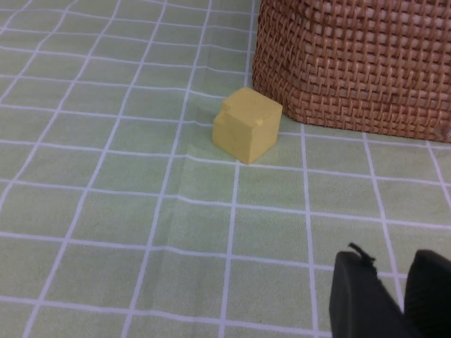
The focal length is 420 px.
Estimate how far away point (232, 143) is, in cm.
29.9
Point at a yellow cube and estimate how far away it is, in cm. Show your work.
Location: (247, 124)
Endpoints: (231, 155), (263, 95)
Size in pixels = sqrt((263 - 231)**2 + (155 - 95)**2) = 68 px
Actual size ~ 4.7 cm
Depth = focal length * actual size / size in pixels = 420 * 4.7 / 68 = 29.0 cm
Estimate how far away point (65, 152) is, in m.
0.300
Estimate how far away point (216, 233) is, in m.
0.259
